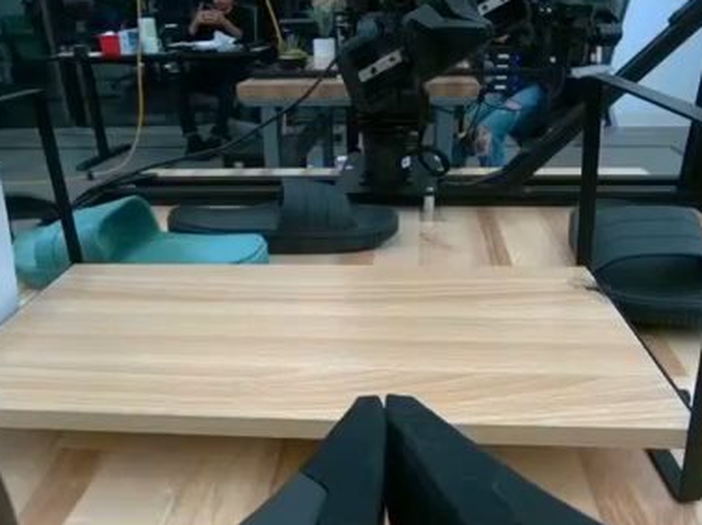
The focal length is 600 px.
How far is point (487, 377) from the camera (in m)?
0.332
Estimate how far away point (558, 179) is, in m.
0.772
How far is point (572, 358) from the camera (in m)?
0.346
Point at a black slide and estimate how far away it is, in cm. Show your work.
Pixel: (311, 225)
Edges: (169, 217), (396, 217)
Span in pixels = 396 - 169 = 227 px
Actual span ≈ 24.5 cm
Distance from the camera = focal length · actual span / span in pixels = 600 · 24.5 / 227 = 64.8 cm
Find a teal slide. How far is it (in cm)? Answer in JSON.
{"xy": [119, 234], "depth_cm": 56.7}
